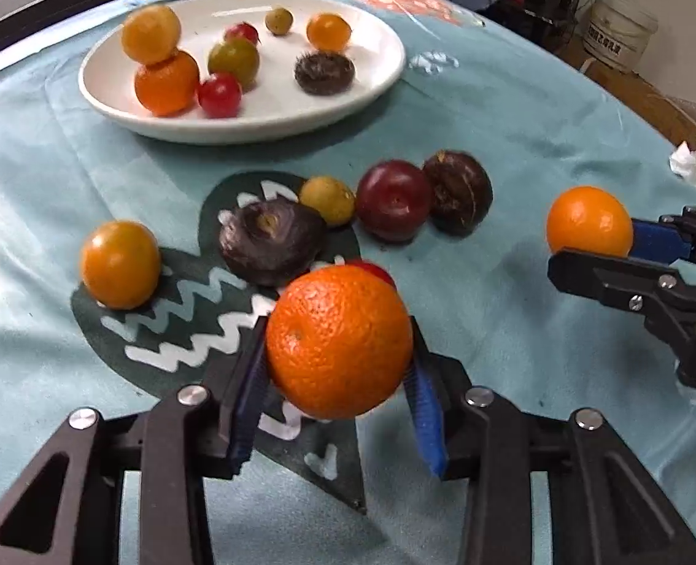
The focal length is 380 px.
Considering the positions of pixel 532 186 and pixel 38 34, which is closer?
pixel 532 186

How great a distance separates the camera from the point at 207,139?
18.6 centimetres

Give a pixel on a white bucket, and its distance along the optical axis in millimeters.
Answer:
(620, 27), 785 millimeters

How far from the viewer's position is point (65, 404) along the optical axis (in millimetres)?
124

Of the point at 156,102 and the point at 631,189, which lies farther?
the point at 631,189

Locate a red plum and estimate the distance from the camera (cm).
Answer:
(393, 200), 17.0 cm

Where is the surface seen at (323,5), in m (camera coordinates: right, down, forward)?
(-0.023, -0.273, 0.300)

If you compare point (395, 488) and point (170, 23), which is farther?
point (170, 23)

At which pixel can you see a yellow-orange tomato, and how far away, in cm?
(119,264), 13.5 cm

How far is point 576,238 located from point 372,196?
93mm

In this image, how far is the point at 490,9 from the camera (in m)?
0.78

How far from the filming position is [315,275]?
4.23 inches

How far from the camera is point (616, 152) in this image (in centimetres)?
24.4

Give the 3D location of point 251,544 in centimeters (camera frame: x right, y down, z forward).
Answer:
(-3.4, 9.9, 11.2)

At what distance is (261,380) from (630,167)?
31.6 cm

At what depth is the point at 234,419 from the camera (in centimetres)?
7.8

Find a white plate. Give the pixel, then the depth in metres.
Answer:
[235,134], 0.183 metres

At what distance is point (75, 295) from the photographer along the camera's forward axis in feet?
0.49

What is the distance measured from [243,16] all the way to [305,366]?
1.195ft

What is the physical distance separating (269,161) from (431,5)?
1.222 feet

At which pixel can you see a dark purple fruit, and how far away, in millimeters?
(270, 242), 159 millimeters

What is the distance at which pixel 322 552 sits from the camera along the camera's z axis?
0.11 metres
